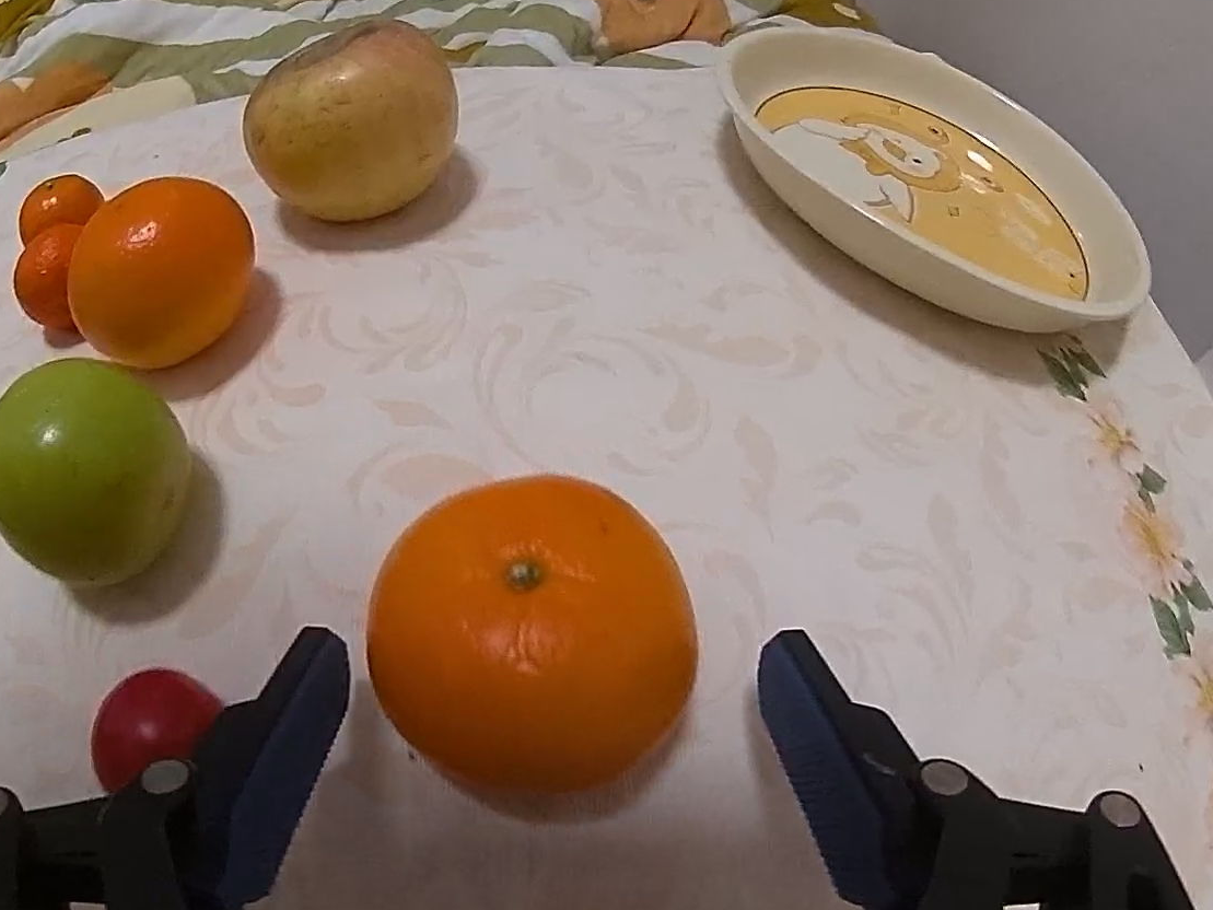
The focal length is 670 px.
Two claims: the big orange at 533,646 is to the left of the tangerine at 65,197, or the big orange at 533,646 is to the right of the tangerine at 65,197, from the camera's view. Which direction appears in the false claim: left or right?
left
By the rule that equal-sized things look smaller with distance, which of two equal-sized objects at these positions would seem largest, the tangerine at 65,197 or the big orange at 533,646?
the big orange
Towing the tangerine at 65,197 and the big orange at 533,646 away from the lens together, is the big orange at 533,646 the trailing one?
yes
